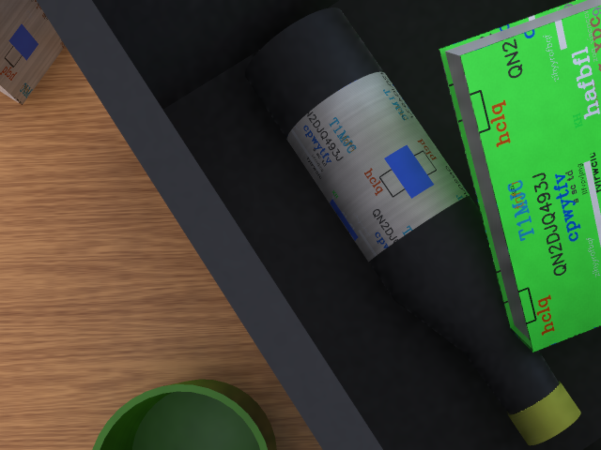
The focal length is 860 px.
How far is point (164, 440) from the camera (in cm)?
44.4
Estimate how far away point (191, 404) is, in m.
0.446
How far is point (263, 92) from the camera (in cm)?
43.1
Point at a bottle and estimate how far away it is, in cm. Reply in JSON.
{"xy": [402, 206], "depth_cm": 40.2}
